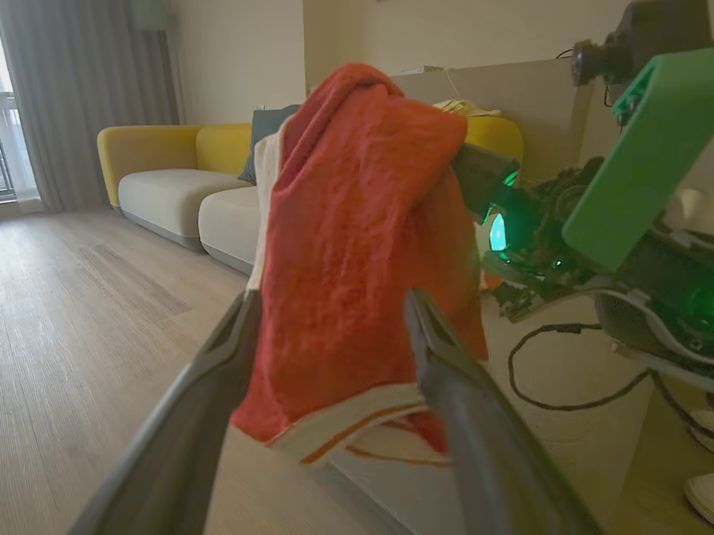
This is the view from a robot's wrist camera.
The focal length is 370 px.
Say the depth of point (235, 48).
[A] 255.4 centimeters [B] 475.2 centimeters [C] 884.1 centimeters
A
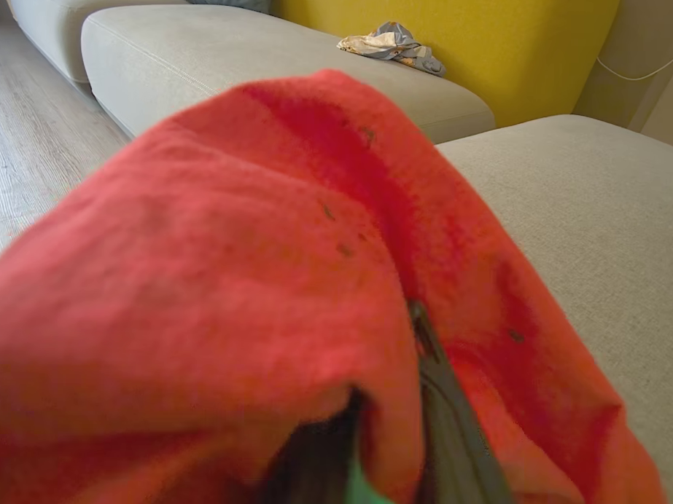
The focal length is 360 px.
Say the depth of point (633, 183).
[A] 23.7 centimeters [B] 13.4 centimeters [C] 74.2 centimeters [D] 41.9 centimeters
D
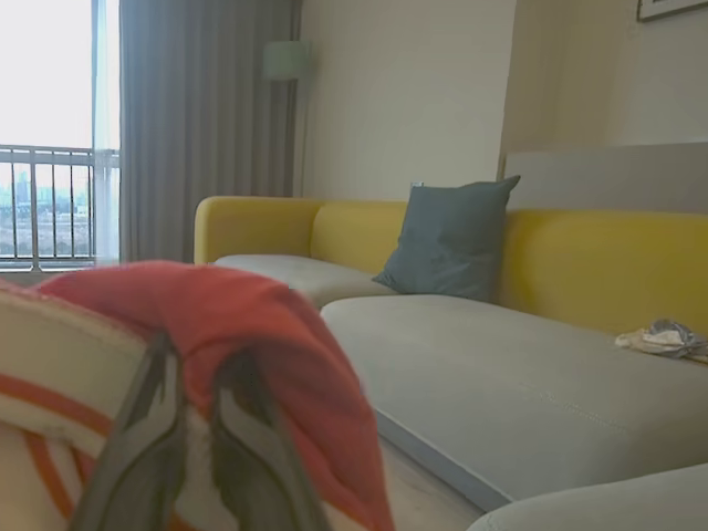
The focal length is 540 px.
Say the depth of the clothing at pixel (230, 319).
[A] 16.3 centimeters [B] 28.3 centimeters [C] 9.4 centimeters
C
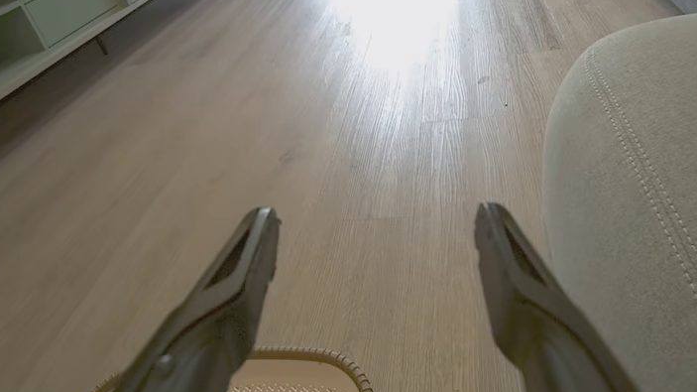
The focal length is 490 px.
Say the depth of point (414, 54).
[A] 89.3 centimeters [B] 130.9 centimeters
B
